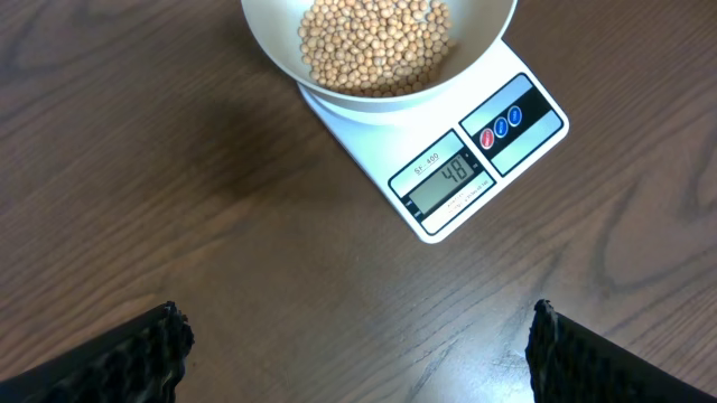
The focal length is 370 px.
Query: Camera distance of pixel (354,63)?
Result: 10.6 in
Query: Does pixel (404,106) lie beyond 16 in of the camera? Write 1 for yes and 0 for no.
Result: 0
Query: What is the distance between pixel (354,63) and pixel (404,106), measured point to point?
Result: 2.6 in
Query: Nearer to camera: pixel (101,140), or pixel (402,109)?
Result: Pixel (402,109)
Query: What depth does the camera see pixel (174,193) at?
Result: 12.1 in
